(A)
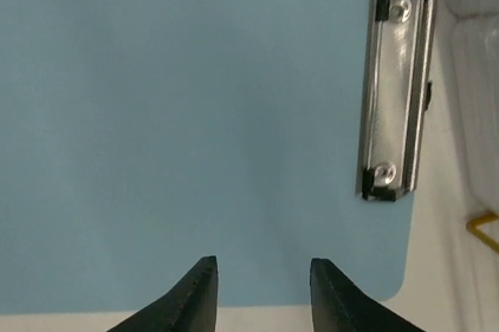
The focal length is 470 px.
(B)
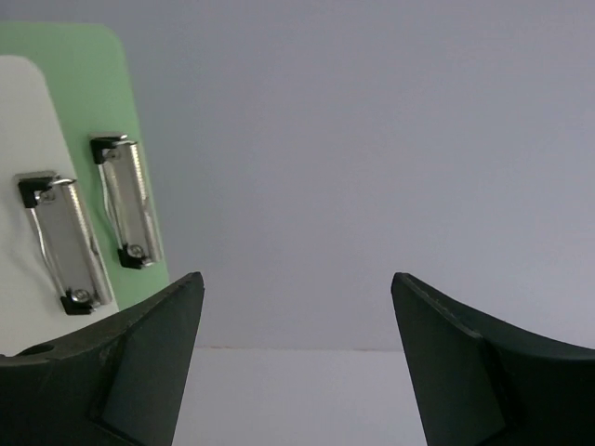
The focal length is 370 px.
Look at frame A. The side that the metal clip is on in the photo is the right.
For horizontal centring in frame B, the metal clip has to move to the right.
